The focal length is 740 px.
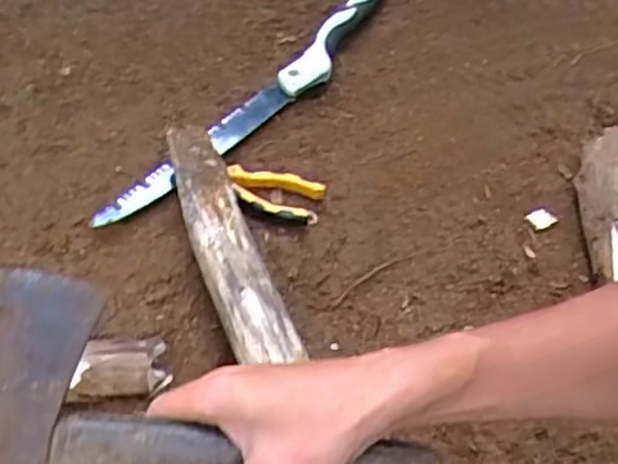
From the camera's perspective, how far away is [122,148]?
790 millimetres

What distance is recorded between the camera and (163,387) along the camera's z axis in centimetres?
60.2

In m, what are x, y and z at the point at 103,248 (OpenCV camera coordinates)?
(-0.199, 0.016, 0.707)

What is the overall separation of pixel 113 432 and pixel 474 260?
417 mm

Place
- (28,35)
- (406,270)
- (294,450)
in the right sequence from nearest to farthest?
1. (294,450)
2. (406,270)
3. (28,35)

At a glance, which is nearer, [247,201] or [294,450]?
[294,450]

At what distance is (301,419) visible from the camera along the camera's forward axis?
37.7 cm

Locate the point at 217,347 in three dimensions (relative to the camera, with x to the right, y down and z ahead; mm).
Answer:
(-79, 99, 636)

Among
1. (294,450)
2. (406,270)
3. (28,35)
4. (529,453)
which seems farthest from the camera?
(28,35)

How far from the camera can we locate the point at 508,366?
411 mm

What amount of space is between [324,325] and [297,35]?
432 millimetres

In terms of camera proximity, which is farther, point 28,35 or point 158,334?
point 28,35

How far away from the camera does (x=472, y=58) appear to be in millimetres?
926

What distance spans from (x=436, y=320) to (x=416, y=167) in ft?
0.629

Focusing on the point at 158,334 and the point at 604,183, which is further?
the point at 604,183

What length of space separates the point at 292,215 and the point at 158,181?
5.65 inches

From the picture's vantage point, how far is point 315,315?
668 millimetres

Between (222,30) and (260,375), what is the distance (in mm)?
630

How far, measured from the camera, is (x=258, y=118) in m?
0.804

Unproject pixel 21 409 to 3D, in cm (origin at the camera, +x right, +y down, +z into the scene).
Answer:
(-15.1, 9.3, 38.3)

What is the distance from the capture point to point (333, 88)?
2.852ft

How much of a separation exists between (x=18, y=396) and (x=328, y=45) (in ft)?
1.953

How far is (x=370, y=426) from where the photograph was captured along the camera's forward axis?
38.3cm
